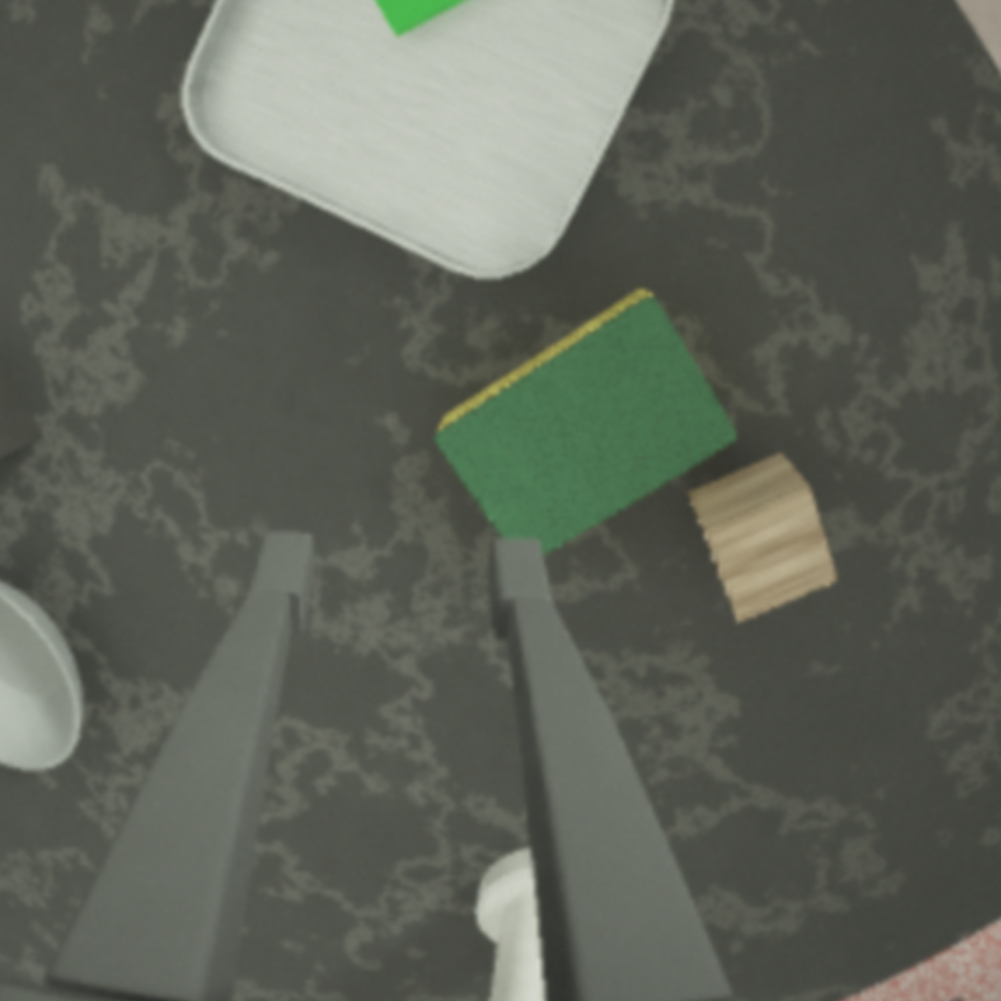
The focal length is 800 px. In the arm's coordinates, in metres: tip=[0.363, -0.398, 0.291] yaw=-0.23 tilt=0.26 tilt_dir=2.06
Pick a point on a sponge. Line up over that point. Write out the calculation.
Sponge: at (587, 427)
Going straight down, the gripper lands at: (484, 369)
Offset right in the image ≈ 0.045 m
Offset up in the image ≈ -0.014 m
Image right, in the arm's axes = (cos(yaw), sin(yaw)) = (cos(-0.23), sin(-0.23)) = (0.974, -0.228)
Image up, in the arm's axes = (-sin(yaw), cos(yaw)) = (0.228, 0.974)
Move = offset right * image right + offset up * image up = 0.045 * (0.974, -0.228) + (-0.014) * (0.228, 0.974) = (0.041, -0.024) m
Goal = tip + move = (0.363, -0.398) + (0.041, -0.024) = (0.404, -0.422) m
Length of the move = sqrt(0.041^2 + (-0.024)^2) = 0.048 m
Lined up already (within 0.02 m)? 0.048 >= 0.02, so no
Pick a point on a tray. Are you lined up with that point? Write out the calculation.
Tray: at (451, 92)
Going straight down, the gripper lands at: (484, 369)
Offset right in the image ≈ -0.017 m
Offset up in the image ≈ 0.118 m
Image right, in the arm's axes = (cos(yaw), sin(yaw)) = (cos(-0.23), sin(-0.23)) = (0.974, -0.228)
Image up, in the arm's axes = (-sin(yaw), cos(yaw)) = (0.228, 0.974)
Move = offset right * image right + offset up * image up = -0.017 * (0.974, -0.228) + 0.118 * (0.228, 0.974) = (0.010, 0.119) m
Goal = tip + move = (0.363, -0.398) + (0.010, 0.119) = (0.373, -0.279) m
Length of the move = sqrt(0.010^2 + 0.119^2) = 0.119 m
Lined up (within 0.02 m)? 0.119 >= 0.02, so no
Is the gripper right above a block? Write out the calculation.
Block: at (765, 535)
Going straight down, the gripper lands at: (484, 369)
Offset right in the image ≈ 0.120 m
Offset up in the image ≈ -0.049 m
Image right, in the arm's axes = (cos(yaw), sin(yaw)) = (cos(-0.23), sin(-0.23)) = (0.974, -0.228)
Image up, in the arm's axes = (-sin(yaw), cos(yaw)) = (0.228, 0.974)
Move = offset right * image right + offset up * image up = 0.120 * (0.974, -0.228) + (-0.049) * (0.228, 0.974) = (0.106, -0.075) m
Goal = tip + move = (0.363, -0.398) + (0.106, -0.075) = (0.469, -0.473) m
Length of the move = sqrt(0.106^2 + (-0.075)^2) = 0.130 m
Lined up (within 0.02 m)? 0.130 >= 0.02, so no
